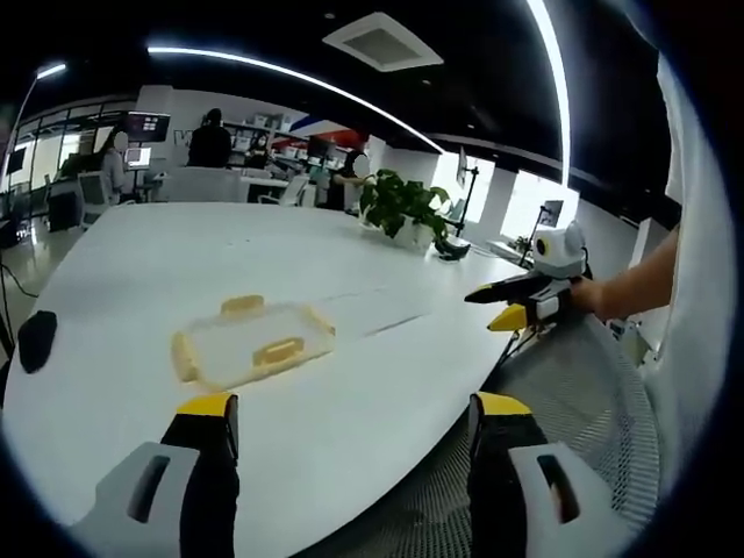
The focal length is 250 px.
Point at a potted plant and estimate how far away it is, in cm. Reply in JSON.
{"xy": [396, 206], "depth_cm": 87.6}
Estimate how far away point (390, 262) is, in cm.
72.8
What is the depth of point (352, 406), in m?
0.223
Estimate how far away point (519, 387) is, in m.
0.280
